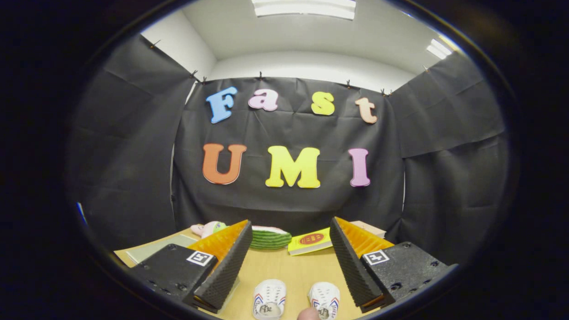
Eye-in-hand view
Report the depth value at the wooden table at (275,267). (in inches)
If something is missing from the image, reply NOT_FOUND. 18 inches.
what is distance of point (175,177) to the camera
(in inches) 37 inches.
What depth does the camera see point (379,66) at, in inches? 45 inches.
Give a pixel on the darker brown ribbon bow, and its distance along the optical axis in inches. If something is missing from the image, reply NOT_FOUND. NOT_FOUND
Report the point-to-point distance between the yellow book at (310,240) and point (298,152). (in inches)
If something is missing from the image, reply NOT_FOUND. 24 inches.
